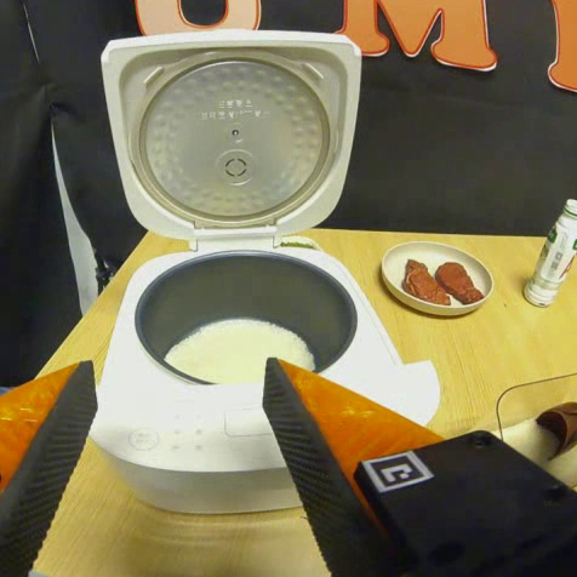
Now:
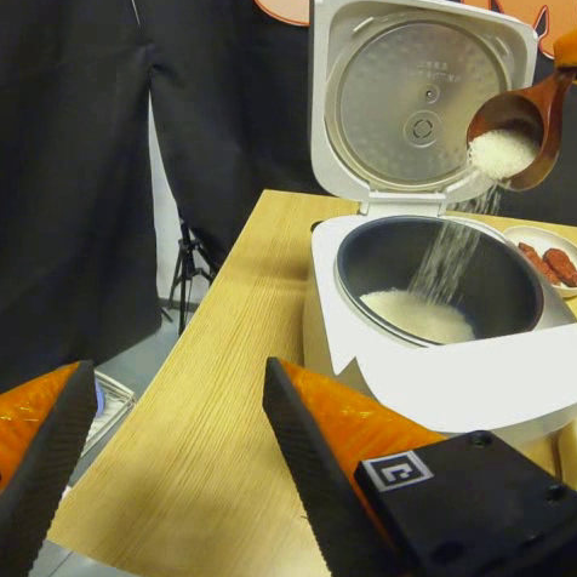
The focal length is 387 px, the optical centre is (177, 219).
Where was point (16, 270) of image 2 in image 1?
out of view
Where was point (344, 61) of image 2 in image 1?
[141, 111]
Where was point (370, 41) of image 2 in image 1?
[163, 90]
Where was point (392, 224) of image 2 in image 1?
[207, 263]
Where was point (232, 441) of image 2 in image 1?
hidden
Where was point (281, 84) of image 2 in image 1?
hidden
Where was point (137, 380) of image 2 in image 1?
hidden
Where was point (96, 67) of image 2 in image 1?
out of view
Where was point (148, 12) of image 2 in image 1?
[46, 52]
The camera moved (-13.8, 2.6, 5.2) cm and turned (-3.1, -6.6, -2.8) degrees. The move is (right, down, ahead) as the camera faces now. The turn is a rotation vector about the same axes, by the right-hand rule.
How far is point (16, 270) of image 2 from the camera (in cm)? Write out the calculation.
In image 1: out of view, so can't triangulate
Depth by eye ≈ 65.3 cm
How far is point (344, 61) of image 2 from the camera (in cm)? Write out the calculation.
In image 1: (141, 111)
Lens distortion: too large to triangulate
Depth by eye ≈ 29.8 cm
